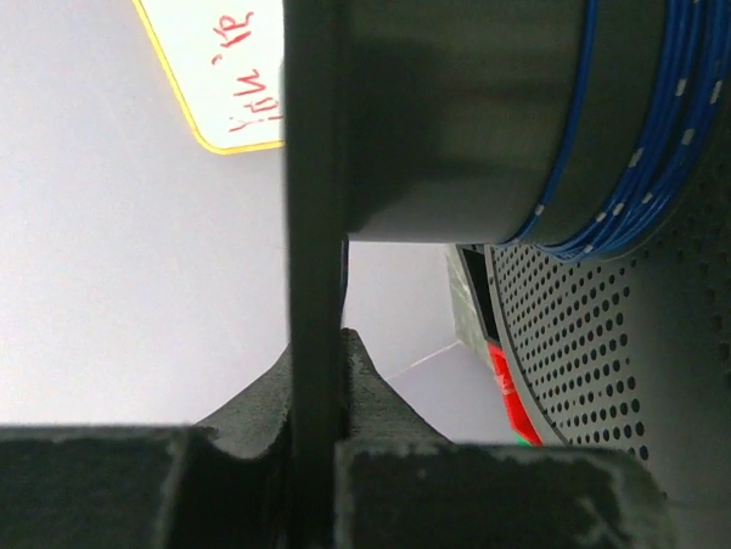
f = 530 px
Query: Tell me how far into the scene the spot at pixel (140,453) sits, measured from the camera.
Result: 3.3 cm.
Query: Tell me how far into the scene the spot at pixel (100,171) sits, measured from the camera.
Result: 48.9 cm.
Query: Tell me how far into the scene the spot at pixel (260,211) sits, measured from the camera.
Result: 58.5 cm.
Query: Tell me how far into the scene the spot at pixel (200,82) sits, measured from the camera.
Result: 46.5 cm.
Query: Tell me how far into the scene the spot at pixel (476,319) sits, measured from the camera.
Result: 75.0 cm.
